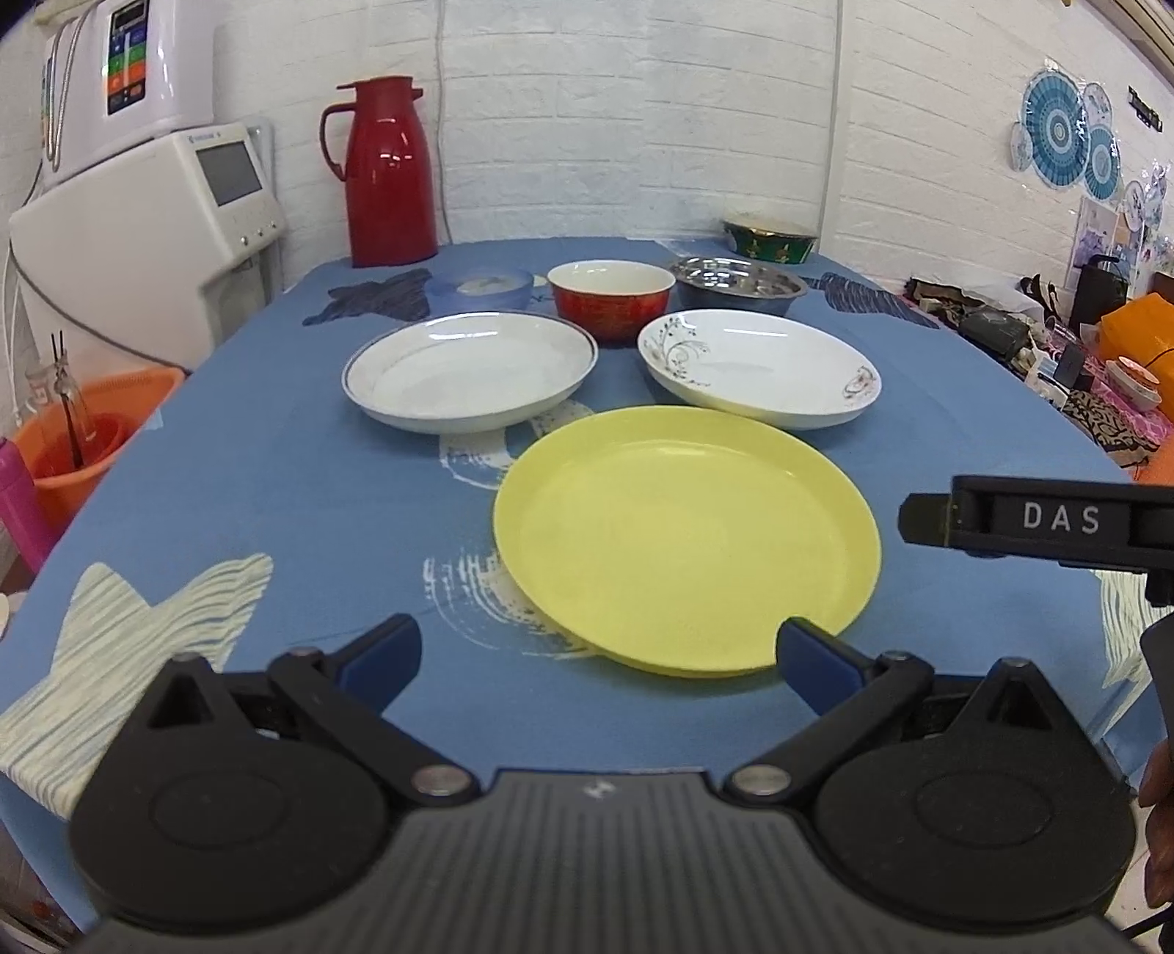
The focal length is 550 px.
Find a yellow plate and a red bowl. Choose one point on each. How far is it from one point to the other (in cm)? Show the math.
Yellow plate: at (666, 534), depth ≈ 26.1 cm
Red bowl: at (609, 299), depth ≈ 39.9 cm
Offset in the image plane ≈ 16.7 cm
Depth offset = 39.9 - 26.1 = 13.8 cm
Straight-line distance = √(offset in the image plane² + depth offset²) = √(16.7² + 13.8²) = 21.7 cm
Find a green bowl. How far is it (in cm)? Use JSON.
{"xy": [760, 243], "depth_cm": 74.4}
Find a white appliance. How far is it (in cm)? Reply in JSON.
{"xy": [169, 269], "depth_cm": 51.5}
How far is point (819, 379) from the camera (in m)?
0.396
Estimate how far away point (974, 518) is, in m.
0.115
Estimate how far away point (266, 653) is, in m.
0.192
